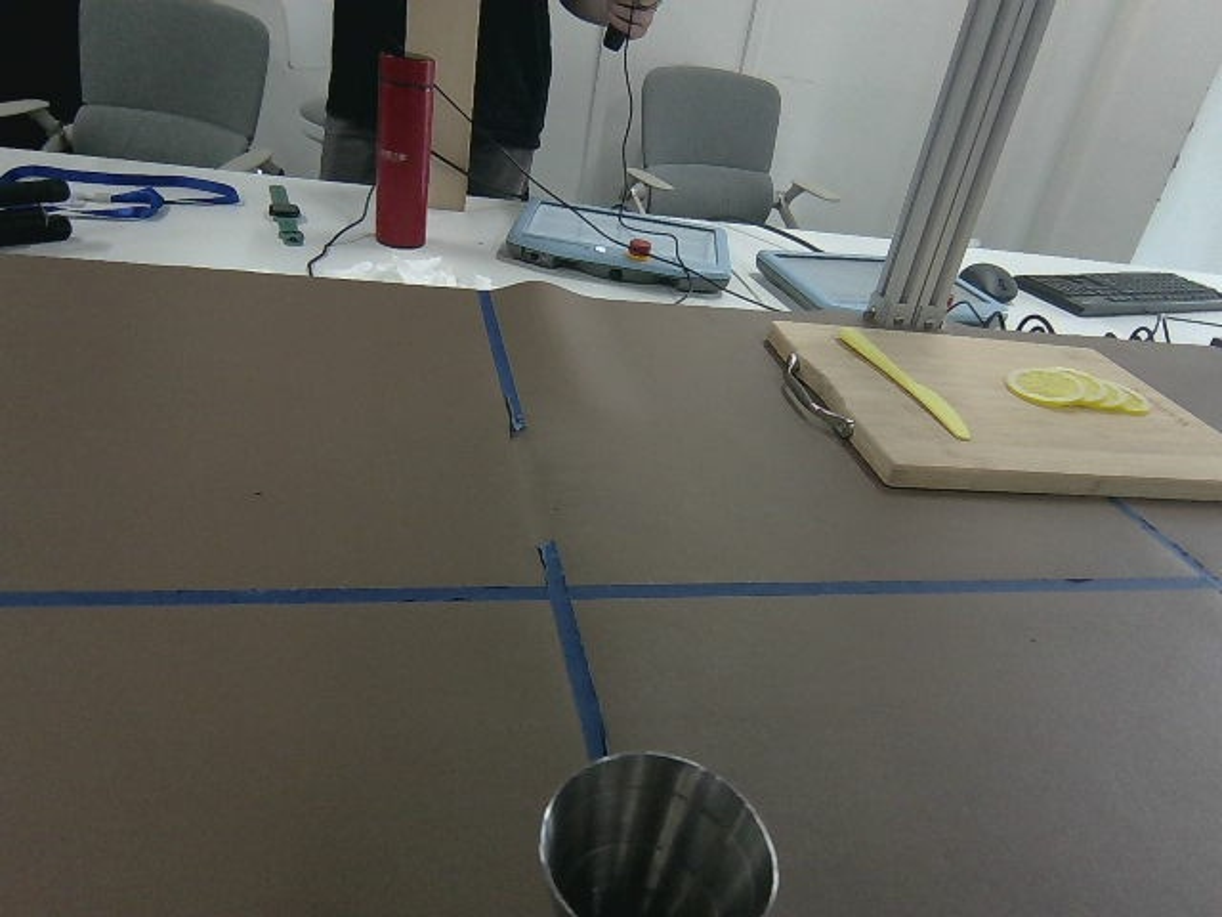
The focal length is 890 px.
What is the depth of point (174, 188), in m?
1.188
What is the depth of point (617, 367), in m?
0.662
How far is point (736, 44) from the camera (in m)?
2.536
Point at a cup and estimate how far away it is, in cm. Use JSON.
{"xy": [646, 835], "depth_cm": 20.4}
